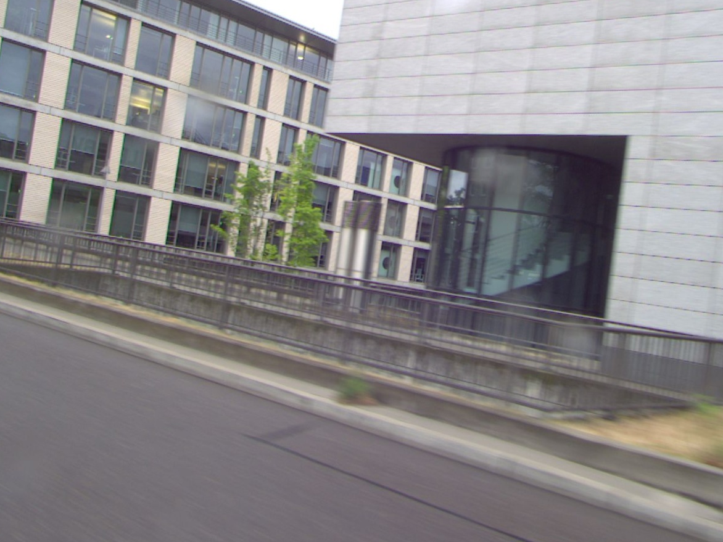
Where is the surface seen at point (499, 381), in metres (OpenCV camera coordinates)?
(2.43, 1.85, 10.62)

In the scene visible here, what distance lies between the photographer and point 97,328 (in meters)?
7.76

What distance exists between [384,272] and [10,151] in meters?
30.3

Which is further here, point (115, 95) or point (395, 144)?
point (115, 95)

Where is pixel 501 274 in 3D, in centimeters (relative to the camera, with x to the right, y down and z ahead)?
(405, 9, 1741)

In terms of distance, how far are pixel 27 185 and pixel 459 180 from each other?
29.9 meters

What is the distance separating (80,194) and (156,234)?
699 centimetres

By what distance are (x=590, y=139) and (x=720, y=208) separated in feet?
10.6

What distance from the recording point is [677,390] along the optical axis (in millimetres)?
7578

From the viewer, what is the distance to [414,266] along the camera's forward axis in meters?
56.6

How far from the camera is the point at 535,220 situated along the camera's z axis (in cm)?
1716

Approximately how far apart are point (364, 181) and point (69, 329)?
47.3 m

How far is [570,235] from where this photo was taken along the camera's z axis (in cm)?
1767

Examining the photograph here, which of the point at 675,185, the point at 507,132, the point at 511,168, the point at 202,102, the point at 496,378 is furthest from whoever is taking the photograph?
the point at 202,102

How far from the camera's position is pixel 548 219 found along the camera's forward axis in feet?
56.6

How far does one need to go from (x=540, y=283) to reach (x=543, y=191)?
2547mm

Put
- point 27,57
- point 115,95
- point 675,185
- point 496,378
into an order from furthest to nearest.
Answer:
point 115,95 > point 27,57 > point 675,185 > point 496,378

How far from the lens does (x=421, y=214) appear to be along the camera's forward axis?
56.7 metres

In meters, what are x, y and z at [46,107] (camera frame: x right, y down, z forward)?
(-19.30, -9.70, 37.79)

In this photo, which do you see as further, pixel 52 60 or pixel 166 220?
pixel 166 220

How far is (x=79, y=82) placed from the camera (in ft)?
128

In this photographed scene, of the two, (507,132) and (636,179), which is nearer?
(636,179)

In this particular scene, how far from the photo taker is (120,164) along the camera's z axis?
1603 inches
